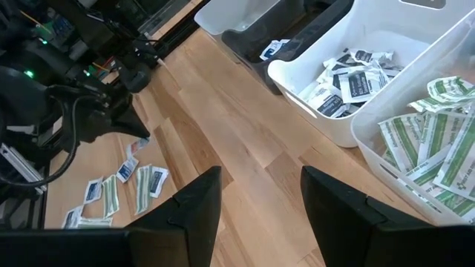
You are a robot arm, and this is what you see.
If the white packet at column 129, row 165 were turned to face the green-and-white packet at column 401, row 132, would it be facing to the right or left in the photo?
Right

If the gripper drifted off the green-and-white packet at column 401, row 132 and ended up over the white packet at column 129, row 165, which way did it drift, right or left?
Left

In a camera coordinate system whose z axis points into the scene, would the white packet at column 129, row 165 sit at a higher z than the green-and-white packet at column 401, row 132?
Yes

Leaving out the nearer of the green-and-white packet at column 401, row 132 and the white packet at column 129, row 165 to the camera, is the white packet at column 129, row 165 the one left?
Yes

